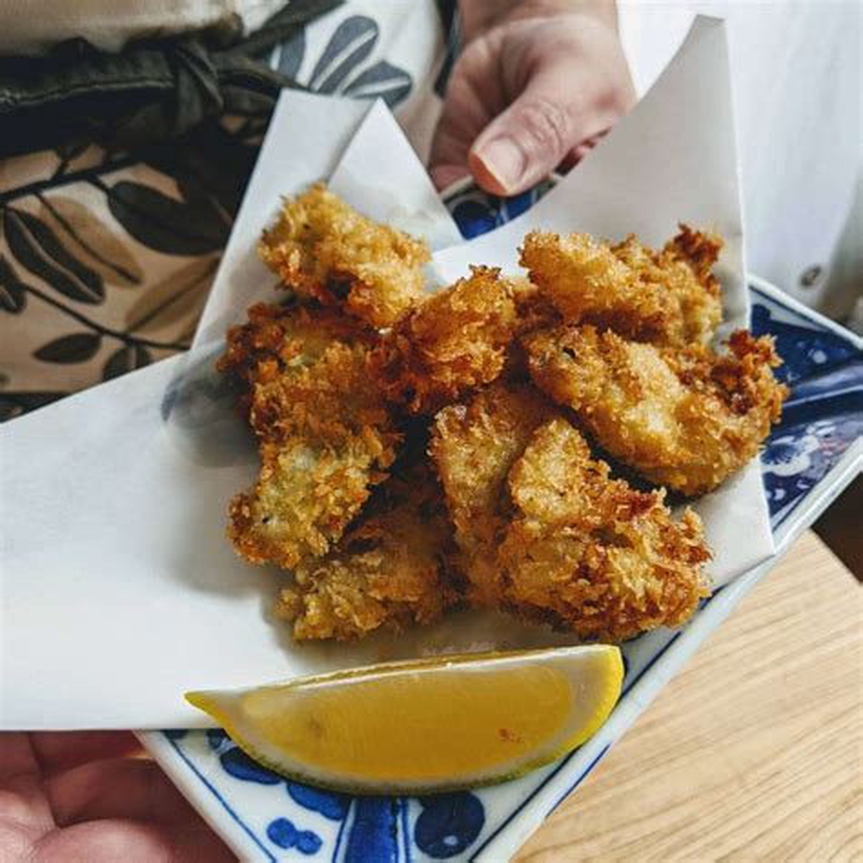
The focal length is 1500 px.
The spot at pixel (250, 588) appears at a camera distance of 31.2 cm.
The panko breaded oyster at (306, 432) lies at a distance from the lemon wedge at (423, 718) of about 7.1 cm.
Between the lemon wedge at (423, 718) and the panko breaded oyster at (306, 432), the object deeper in the scene is the panko breaded oyster.
